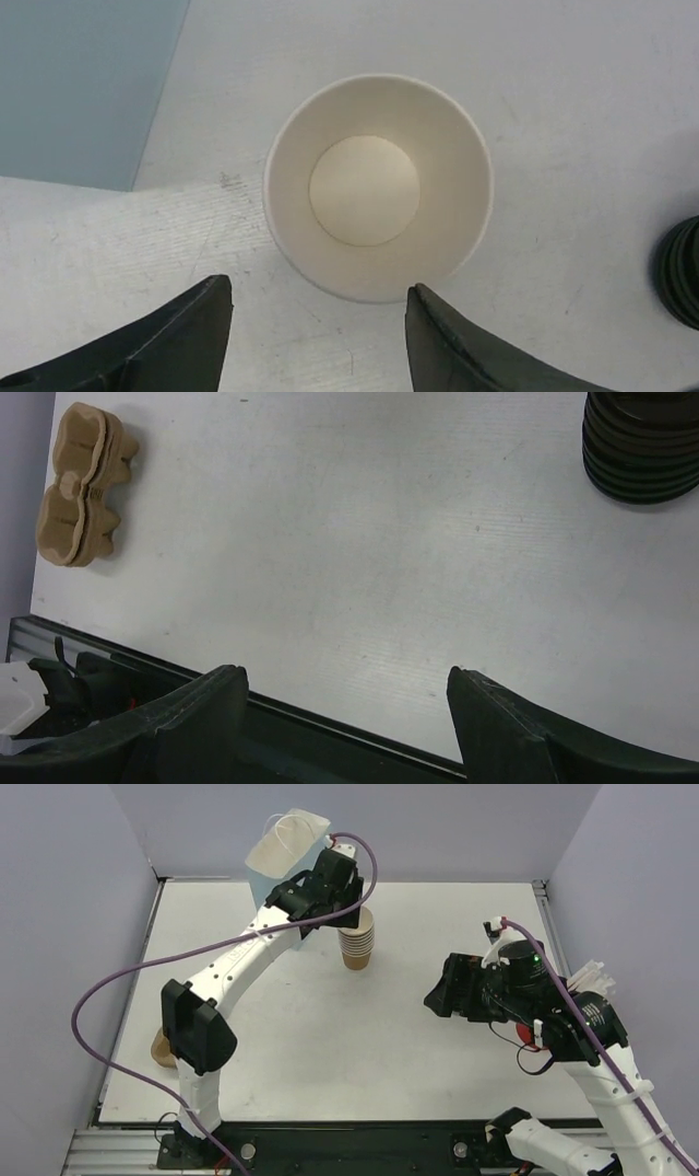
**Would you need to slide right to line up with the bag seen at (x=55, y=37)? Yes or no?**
No.

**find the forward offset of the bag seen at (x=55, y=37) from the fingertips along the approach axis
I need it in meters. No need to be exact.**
0.13

